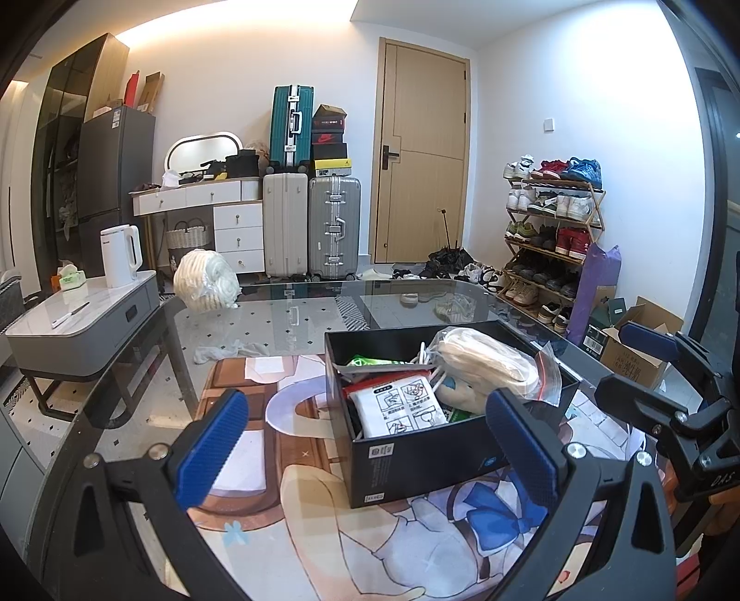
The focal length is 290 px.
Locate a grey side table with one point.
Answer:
[79, 319]

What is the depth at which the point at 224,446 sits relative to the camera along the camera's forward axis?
7.6 centimetres

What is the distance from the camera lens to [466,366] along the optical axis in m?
0.196

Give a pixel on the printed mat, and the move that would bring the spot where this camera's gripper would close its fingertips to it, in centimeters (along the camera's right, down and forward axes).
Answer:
[296,509], offset (-4.7, 9.9, 1.9)

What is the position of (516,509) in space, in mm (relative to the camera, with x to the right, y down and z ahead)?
(107, 145, 144)

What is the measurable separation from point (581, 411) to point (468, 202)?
8.587 feet

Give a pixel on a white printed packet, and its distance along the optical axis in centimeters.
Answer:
[400,409], 16.4 centimeters

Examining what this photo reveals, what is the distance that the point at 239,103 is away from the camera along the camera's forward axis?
1668 mm

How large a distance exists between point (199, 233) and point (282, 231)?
609 millimetres

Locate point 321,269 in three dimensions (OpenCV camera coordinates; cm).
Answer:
(-32.2, -26.2, 194.0)

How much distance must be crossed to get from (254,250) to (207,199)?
1.598 feet

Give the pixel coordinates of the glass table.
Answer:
(296, 315)

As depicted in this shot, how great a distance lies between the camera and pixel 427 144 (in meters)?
2.213

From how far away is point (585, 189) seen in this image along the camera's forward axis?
1.107 meters

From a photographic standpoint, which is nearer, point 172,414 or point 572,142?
point 172,414

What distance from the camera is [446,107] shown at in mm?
2095

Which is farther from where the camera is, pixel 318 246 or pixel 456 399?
pixel 318 246

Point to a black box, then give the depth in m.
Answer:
(416,456), 0.142 m

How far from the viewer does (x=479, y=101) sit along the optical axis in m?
2.034

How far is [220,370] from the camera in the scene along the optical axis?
0.936ft

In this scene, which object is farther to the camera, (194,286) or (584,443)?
(194,286)

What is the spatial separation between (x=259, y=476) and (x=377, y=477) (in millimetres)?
93

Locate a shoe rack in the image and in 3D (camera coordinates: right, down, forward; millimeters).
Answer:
(551,231), at (1128, -467, 1445)
